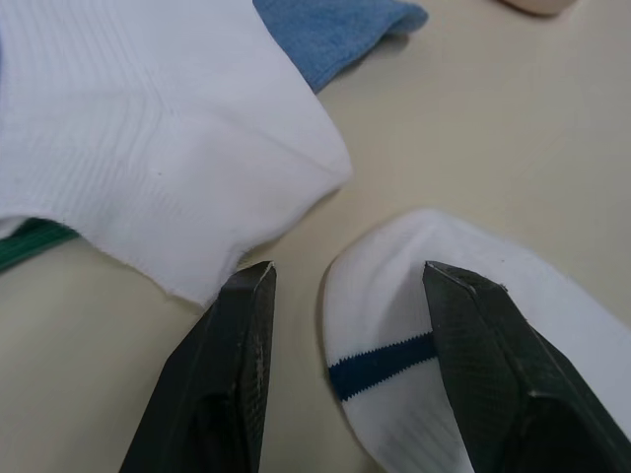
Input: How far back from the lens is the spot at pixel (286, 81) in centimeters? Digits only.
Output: 11.6
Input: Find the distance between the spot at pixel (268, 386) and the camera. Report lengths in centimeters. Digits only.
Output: 9.0
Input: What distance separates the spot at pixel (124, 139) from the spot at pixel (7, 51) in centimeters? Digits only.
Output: 3.3
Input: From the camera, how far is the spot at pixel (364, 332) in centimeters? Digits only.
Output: 9.6
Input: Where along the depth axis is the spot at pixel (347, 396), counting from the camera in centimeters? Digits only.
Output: 8.9
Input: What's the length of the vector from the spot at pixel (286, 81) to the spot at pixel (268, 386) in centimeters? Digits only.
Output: 8.5
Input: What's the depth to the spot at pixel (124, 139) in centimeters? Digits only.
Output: 8.7
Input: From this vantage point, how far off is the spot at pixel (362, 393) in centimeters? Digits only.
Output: 9.0
